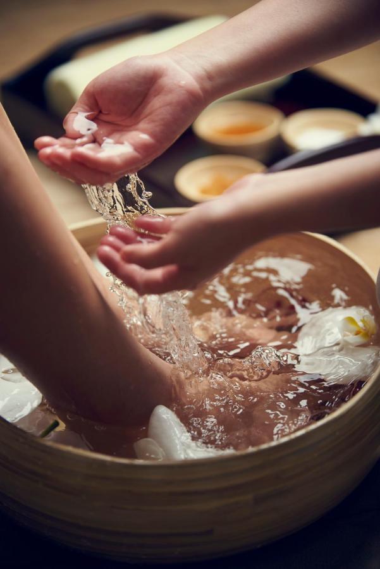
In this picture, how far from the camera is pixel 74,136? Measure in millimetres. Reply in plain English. It's about 695mm away.
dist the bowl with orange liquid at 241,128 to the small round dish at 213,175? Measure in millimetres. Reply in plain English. approx 126mm
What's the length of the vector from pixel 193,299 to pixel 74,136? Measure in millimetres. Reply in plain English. The distance is about 167mm.
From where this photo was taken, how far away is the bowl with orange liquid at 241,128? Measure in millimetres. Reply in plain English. Close to 1127mm.
